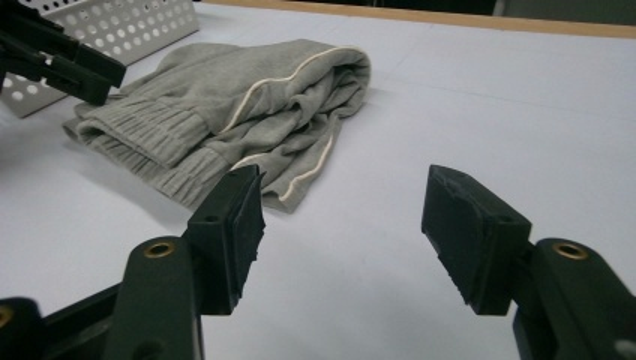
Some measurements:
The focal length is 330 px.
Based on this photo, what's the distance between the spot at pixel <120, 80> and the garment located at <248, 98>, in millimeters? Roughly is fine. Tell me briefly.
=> From the spot at pixel <120, 80> to the garment located at <248, 98> it is 152 mm.
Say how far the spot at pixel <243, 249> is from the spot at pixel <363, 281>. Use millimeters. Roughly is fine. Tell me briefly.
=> The spot at pixel <243, 249> and the spot at pixel <363, 281> are 107 mm apart.
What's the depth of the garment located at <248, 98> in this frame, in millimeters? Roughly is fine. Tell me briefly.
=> Measured from the camera, the garment located at <248, 98> is 239 mm away.
